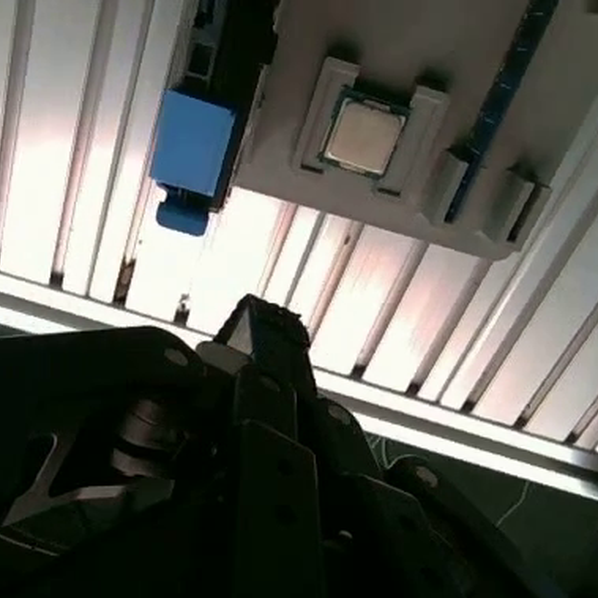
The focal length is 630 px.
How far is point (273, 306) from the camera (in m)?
0.17
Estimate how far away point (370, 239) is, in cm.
36.4
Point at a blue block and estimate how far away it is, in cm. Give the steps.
Location: (193, 127)
Edges: (179, 187), (201, 99)
Span in pixels = √((201 − 179)² + (187 − 99)²) = 91 px
Actual span ≈ 2.6 cm
Depth = focal length × actual span ÷ span in pixels = 630 × 2.6 ÷ 91 = 18.0 cm
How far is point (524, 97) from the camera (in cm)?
31.2
